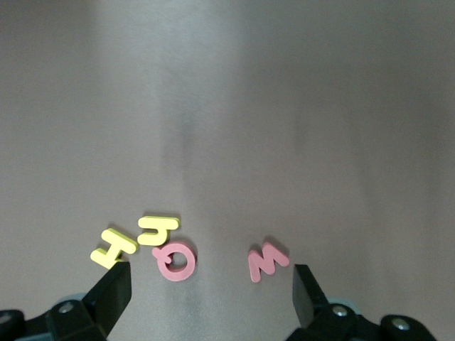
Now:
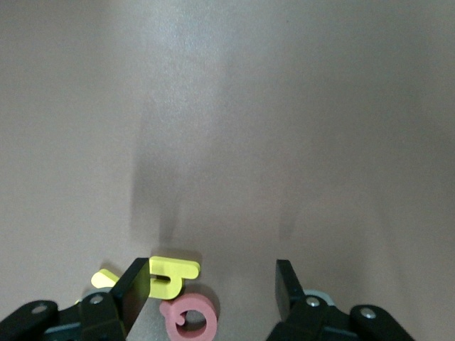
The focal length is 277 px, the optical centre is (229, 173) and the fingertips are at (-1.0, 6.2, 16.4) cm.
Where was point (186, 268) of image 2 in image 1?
[169, 222]
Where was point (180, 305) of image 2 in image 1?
[166, 249]
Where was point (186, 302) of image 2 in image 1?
[171, 246]
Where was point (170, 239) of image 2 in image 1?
[157, 203]
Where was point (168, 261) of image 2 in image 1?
[156, 218]
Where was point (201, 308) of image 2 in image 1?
[182, 250]
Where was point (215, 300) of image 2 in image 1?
[193, 243]
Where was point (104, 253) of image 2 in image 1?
[109, 216]
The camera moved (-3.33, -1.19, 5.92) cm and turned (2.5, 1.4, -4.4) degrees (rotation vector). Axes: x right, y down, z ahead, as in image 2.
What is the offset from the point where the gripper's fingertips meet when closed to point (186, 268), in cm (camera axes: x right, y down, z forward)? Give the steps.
In image 1: (169, 222)
Lens distortion: small
With the camera's turn undone = (169, 222) rotated by (-2.5, -1.4, 4.4) degrees = (157, 230)
Parallax in y = 230 - 268 = -38 px
Pixels from centre = 230 - 173 = 57 px
Depth = (focal length * move down - pixels from centre * move ahead) / parallax = (277 * (-1.19) - 57 * 5.92) / (-38) = (-329.63 - 337.44) / (-38) = -667.07 / (-38) = 17.6 cm
Right of the camera = (x - centre x) * depth / focal length = (186 - 229) * 17.6 / 277 = -2.7 cm
Down from the camera = (y - centre y) * depth / focal length = (268 - 173) * 17.6 / 277 = 6.0 cm
Offset = (right, down, depth) - fingertips = (-2.7, 6.0, 17.6) - (-1.0, 6.2, 16.4) = (-1.7, -0.2, 1.2) cm
Between the fingers? maybe
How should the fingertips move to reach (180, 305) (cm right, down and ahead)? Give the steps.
In image 1: (166, 249)
Lens distortion: small
With the camera's turn undone = (166, 249) rotated by (-2.5, -1.4, 4.4) degrees = (152, 257)
Parallax in y = 257 - 305 = -48 px
Pixels from centre = 257 - 173 = 84 px
Depth = (focal length * move down - pixels from centre * move ahead) / parallax = (277 * (-1.19) - 84 * 5.92) / (-48) = (-329.63 - 497.28) / (-48) = -826.91 / (-48) = 17.2 cm
Right of the camera = (x - centre x) * depth / focal length = (180 - 229) * 17.2 / 277 = -3.0 cm
Down from the camera = (y - centre y) * depth / focal length = (305 - 173) * 17.2 / 277 = 8.2 cm
Offset = (right, down, depth) - fingertips = (-3.0, 8.2, 17.2) - (-1.0, 6.2, 16.4) = (-2.0, 2.0, 0.8) cm
Between the fingers? no
